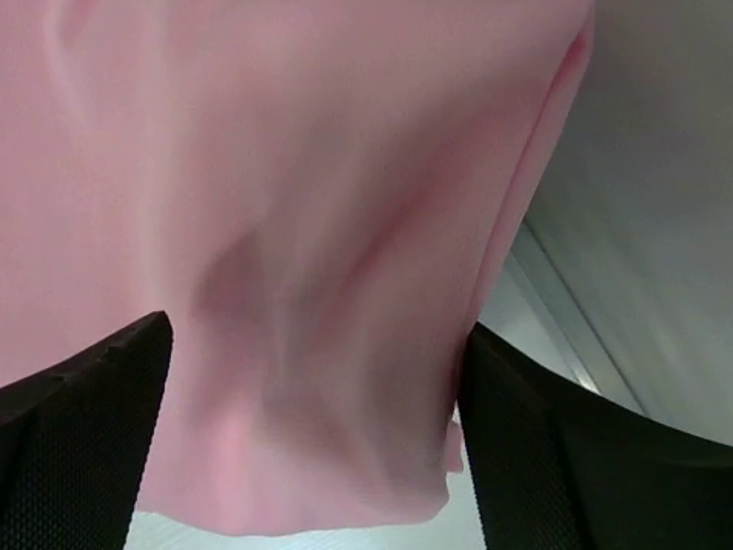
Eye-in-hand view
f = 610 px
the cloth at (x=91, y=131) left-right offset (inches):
left: 2.5
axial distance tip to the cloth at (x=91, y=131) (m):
0.053
